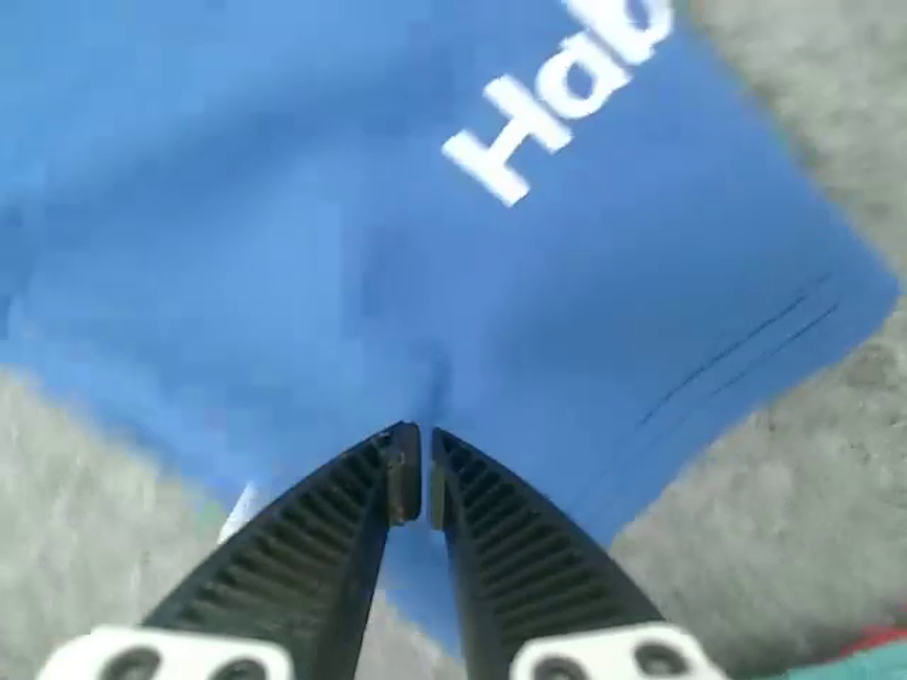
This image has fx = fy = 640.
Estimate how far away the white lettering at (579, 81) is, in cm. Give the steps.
Physical size ~ 1.4 cm
Opposite edges: (554, 56), (602, 104)
Size in pixels = sqrt((602 - 554)**2 + (104 - 56)**2) = 68 px
Distance = focal length * physical size / size in pixels = 640 * 1.4 / 68 = 13.2 cm
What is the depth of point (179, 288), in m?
0.147
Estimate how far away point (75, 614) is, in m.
0.199
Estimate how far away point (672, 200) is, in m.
0.145
